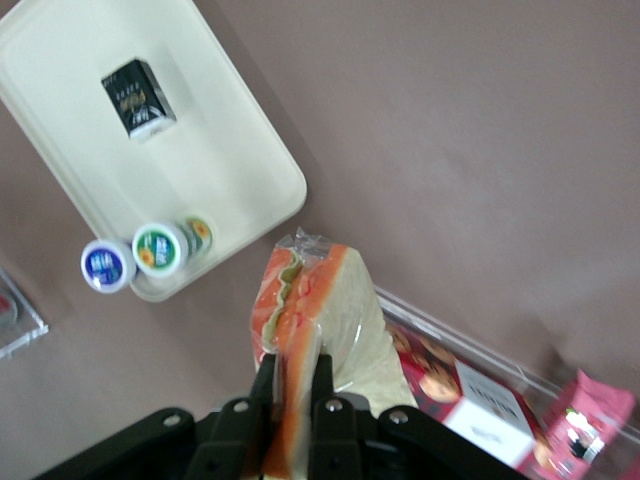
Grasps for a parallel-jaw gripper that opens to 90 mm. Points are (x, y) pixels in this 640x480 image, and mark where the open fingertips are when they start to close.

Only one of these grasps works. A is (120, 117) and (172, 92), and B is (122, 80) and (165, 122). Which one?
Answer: A

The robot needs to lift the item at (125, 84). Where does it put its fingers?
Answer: [[111, 107], [167, 75]]

